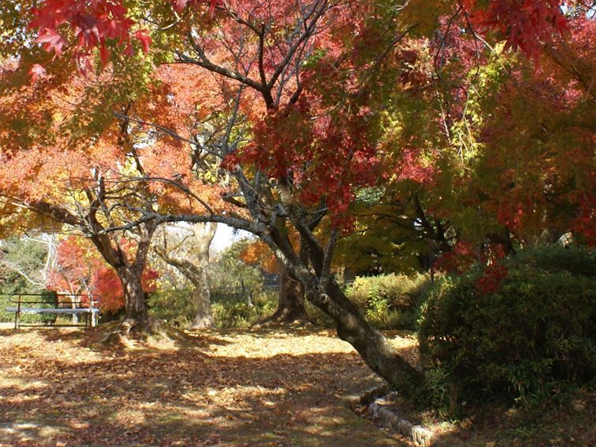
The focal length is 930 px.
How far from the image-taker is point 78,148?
515 inches

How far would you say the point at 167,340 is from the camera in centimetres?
1742

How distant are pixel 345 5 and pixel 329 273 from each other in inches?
124

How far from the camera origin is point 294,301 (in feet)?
74.2

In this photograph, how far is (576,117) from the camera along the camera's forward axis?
368 inches

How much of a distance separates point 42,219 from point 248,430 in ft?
29.9

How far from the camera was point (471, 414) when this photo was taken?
30.0 ft

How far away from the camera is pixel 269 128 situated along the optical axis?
9.48 m

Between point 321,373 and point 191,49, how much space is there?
5437 mm

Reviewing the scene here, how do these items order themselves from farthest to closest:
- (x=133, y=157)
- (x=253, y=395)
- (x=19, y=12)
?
(x=133, y=157)
(x=253, y=395)
(x=19, y=12)

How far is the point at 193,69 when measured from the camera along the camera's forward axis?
14799 mm

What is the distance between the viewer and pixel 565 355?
9007mm

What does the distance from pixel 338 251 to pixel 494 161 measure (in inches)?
399

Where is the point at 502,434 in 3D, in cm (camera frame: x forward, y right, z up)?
(850, 176, -181)

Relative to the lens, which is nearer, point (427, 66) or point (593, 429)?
point (593, 429)

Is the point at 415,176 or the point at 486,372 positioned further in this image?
the point at 415,176

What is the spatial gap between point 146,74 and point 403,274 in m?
11.8

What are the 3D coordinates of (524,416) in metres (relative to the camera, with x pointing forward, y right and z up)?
(8.70, 1.99, -1.69)

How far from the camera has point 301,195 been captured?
9499 mm

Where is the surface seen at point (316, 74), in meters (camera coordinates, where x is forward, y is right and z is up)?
(9.52, 0.19, 1.54)

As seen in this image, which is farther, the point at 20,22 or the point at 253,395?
the point at 253,395

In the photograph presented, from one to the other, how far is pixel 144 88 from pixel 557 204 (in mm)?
5166

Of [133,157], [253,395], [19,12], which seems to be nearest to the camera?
[19,12]
